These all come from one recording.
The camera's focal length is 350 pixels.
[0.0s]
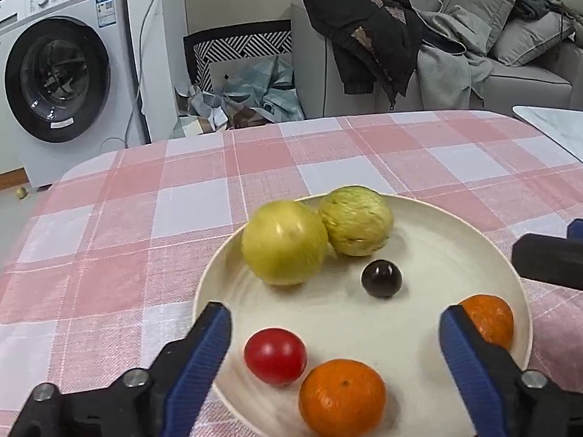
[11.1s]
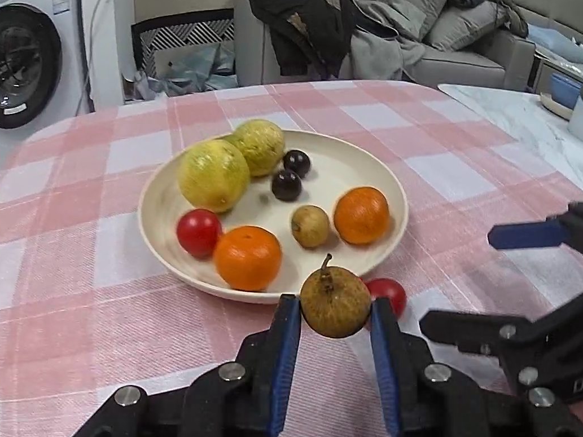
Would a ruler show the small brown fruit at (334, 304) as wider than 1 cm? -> yes
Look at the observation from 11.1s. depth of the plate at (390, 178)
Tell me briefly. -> Around 27.5 cm.
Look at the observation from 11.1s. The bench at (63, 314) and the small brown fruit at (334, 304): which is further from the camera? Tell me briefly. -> Looks like the bench.
